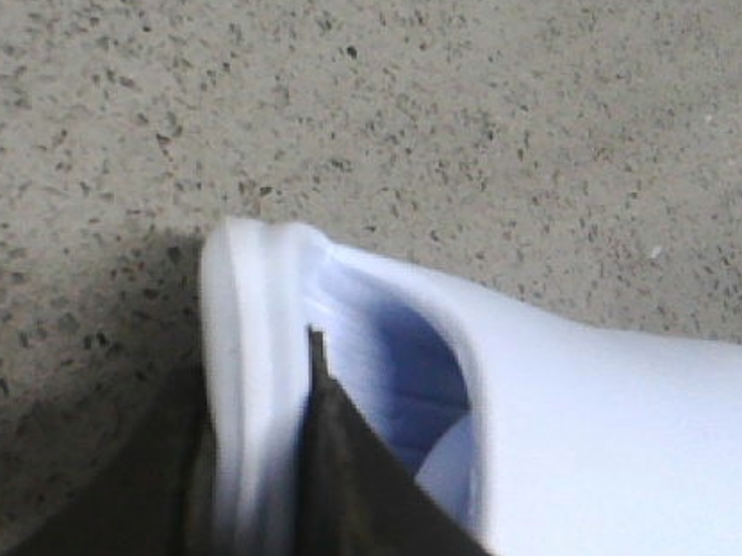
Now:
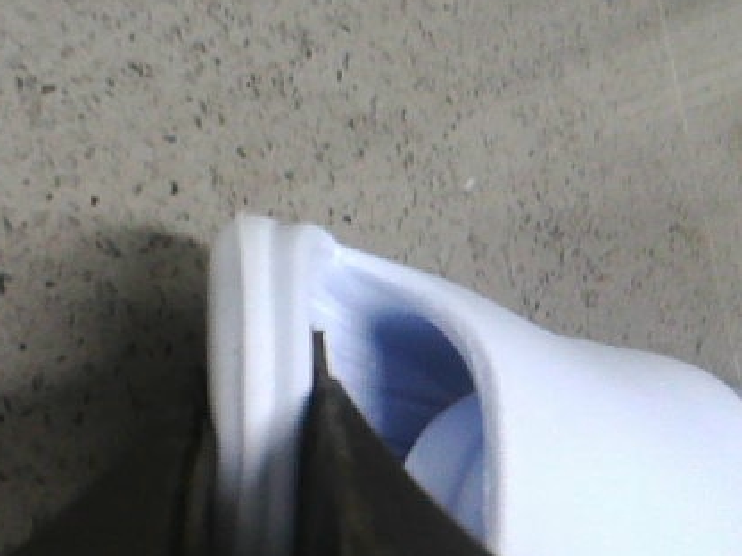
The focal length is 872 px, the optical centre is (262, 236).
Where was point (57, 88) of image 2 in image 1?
[272, 187]
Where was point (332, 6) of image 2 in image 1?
[508, 84]
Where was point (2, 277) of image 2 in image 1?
hidden
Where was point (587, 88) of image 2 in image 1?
out of view
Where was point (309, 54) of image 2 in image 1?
[489, 133]
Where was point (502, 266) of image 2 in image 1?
[690, 334]
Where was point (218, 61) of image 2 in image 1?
[407, 148]
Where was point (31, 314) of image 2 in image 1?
hidden
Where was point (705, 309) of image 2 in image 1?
out of view
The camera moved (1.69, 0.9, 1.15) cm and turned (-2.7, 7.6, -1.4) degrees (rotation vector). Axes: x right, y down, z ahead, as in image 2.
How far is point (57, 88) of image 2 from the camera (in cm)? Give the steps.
In image 1: (272, 187)
Lens distortion: small
Corrected for the turn = (272, 187) rotated by (2.7, -7.6, 1.4) degrees = (157, 144)
Shift in x = 157 − 57 = 100 px
Pixels from centre = 157 − 262 = -105 px
Depth = (focal length × move right − pixels from centre × move ahead) ÷ shift = (872 × 1.69 − (-105) × 1.15) ÷ 100 = (1473.68 − (-120.75)) ÷ 100 = 1594.43 ÷ 100 = 15.9 cm
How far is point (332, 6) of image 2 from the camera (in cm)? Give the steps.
In image 1: (508, 84)
Lens distortion: small
Corrected for the turn = (508, 84) rotated by (2.7, -7.6, 1.4) degrees = (393, 51)
Shift in x = 393 − 332 = 61 px
Pixels from centre = 393 − 262 = 131 px
Depth = (focal length × move right − pixels from centre × move ahead) ÷ shift = (872 × 1.69 − 131 × 1.15) ÷ 61 = (1473.68 − 150.65) ÷ 61 = 1323.03 ÷ 61 = 21.7 cm
